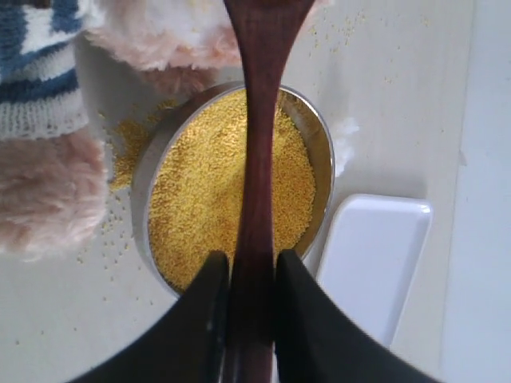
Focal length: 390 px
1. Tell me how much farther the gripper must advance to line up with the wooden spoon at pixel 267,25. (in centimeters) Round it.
Approximately 1 cm.
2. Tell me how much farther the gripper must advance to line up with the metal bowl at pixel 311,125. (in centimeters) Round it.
Approximately 15 cm.
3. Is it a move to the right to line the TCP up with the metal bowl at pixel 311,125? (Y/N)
Y
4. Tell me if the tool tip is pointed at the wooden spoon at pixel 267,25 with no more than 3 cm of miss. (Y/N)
N
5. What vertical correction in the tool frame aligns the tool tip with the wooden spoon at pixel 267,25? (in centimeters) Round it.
Up by 7 cm.
